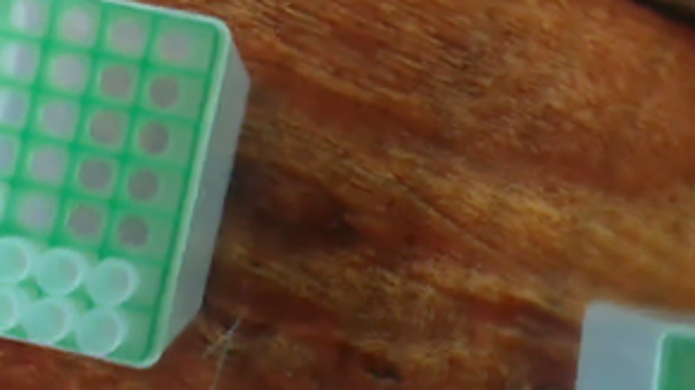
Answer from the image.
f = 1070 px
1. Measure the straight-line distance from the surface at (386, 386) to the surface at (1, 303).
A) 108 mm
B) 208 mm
B
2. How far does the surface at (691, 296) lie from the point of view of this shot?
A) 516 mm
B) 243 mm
A
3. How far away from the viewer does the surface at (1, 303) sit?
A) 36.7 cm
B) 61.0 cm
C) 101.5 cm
A
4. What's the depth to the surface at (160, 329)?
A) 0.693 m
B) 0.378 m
B
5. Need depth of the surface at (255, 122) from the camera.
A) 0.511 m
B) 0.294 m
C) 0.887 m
A
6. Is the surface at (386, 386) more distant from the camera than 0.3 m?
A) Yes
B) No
A
